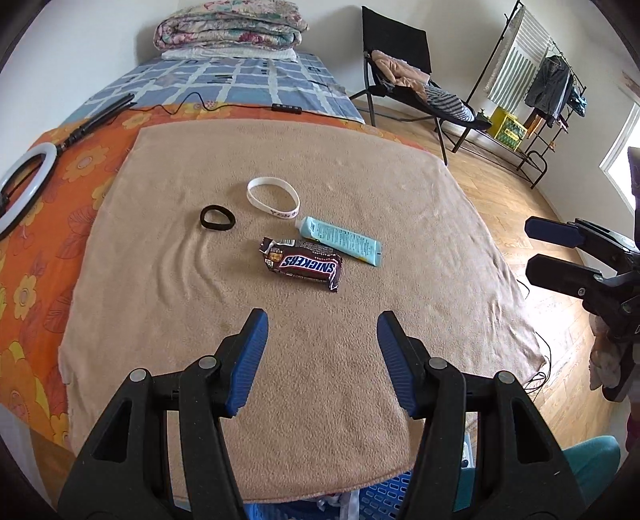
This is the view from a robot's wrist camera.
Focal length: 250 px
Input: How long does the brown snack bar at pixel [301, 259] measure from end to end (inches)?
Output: 3.4 in
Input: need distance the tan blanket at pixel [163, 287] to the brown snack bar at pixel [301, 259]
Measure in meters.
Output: 0.139 m
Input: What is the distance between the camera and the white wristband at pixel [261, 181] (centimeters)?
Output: 30.3 cm
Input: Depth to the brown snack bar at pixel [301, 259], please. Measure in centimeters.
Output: 24.2 cm
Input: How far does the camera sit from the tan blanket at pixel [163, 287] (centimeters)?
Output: 19.6 cm
